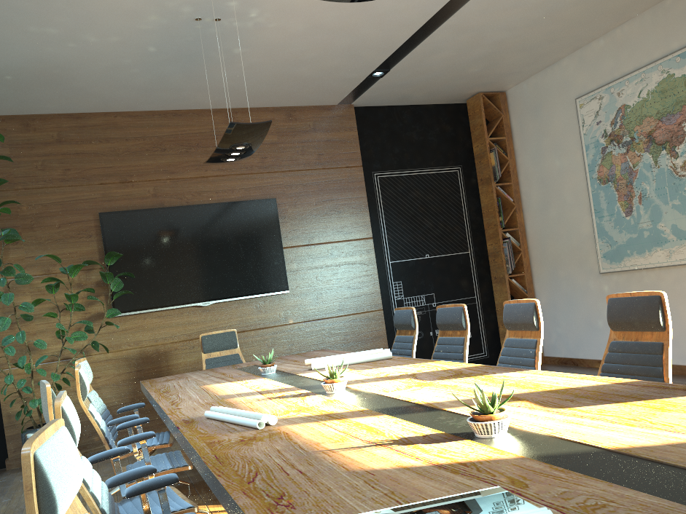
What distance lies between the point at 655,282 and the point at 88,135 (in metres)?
6.35

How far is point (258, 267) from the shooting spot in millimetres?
7699

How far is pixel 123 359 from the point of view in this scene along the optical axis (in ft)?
23.3

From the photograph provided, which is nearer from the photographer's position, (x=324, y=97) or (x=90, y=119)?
(x=90, y=119)

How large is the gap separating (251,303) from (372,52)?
124 inches

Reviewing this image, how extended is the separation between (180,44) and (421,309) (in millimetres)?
4525

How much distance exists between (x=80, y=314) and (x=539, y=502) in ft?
21.2

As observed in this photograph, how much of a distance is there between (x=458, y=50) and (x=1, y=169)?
5011 millimetres

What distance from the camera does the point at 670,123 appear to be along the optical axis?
6.49m

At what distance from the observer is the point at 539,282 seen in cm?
860

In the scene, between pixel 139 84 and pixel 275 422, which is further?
pixel 139 84

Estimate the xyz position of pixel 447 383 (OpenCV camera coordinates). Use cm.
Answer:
(54, 65, 330)

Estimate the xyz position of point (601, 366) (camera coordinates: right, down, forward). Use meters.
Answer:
(1.44, 0.61, 3.58)

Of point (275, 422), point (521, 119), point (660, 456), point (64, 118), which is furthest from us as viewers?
point (521, 119)

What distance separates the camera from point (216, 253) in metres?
7.54

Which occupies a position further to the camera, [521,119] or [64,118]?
[521,119]

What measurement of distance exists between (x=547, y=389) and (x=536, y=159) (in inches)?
243

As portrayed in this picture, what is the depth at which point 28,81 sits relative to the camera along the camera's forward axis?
6141 mm

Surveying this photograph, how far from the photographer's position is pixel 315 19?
572cm

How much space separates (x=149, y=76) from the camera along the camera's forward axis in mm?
6459

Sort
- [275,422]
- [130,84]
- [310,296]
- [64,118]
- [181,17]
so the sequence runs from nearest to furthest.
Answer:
[275,422] < [181,17] < [130,84] < [64,118] < [310,296]

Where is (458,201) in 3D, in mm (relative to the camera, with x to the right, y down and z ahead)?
(1598, -765, 8975)

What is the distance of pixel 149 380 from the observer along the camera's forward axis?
5.74m
